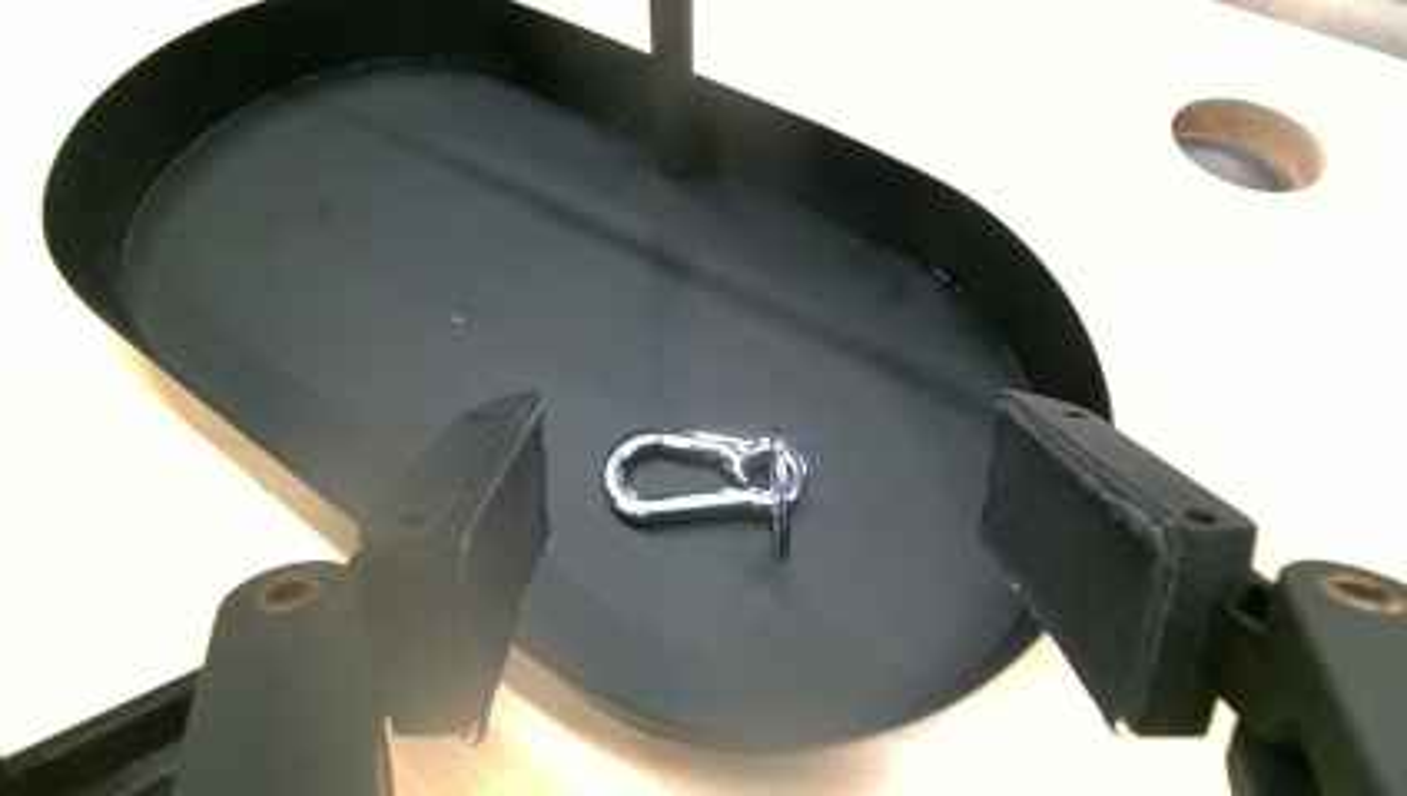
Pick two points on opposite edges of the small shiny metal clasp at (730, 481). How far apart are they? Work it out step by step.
Physical size ≈ 4.6 cm
Edge pixels: (610, 454), (795, 497)
Apparent size = √((795 - 610)² + (497 - 454)²) = 190 px
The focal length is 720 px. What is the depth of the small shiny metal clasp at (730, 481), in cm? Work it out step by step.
Depth = focal length · physical size / apparent size = 720 · 4.6 / 190 = 17.4 cm
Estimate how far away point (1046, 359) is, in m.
0.18
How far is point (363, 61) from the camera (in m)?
0.27
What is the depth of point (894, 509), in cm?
17.5
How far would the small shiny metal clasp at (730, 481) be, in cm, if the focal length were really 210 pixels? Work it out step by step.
Depth = focal length · physical size / apparent size = 210 · 4.6 / 190 = 5.1 cm
